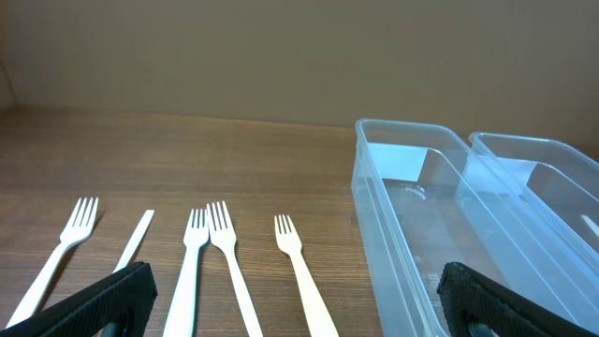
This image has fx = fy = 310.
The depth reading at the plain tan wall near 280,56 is 0.55 meters.
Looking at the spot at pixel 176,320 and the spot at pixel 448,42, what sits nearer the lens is the spot at pixel 176,320.
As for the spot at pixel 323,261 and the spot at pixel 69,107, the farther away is the spot at pixel 69,107.
